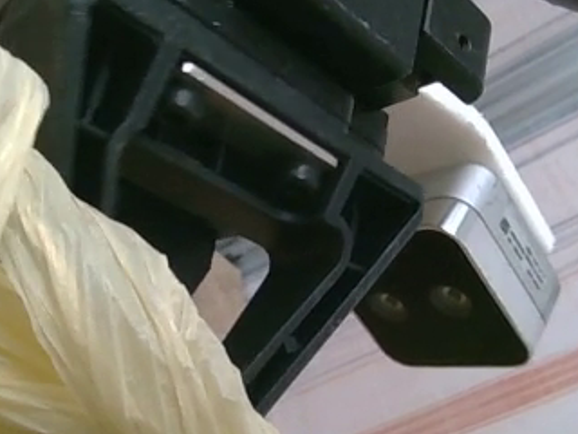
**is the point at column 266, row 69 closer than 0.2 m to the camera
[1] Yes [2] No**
[1] Yes

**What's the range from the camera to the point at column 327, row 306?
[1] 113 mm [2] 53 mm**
[1] 113 mm

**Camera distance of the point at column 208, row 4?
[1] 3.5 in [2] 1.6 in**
[1] 3.5 in

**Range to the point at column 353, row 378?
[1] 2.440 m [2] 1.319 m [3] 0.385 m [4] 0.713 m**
[4] 0.713 m

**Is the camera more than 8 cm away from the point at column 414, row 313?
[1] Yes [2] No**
[1] Yes

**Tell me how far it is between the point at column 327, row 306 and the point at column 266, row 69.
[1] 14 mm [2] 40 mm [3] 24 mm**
[2] 40 mm

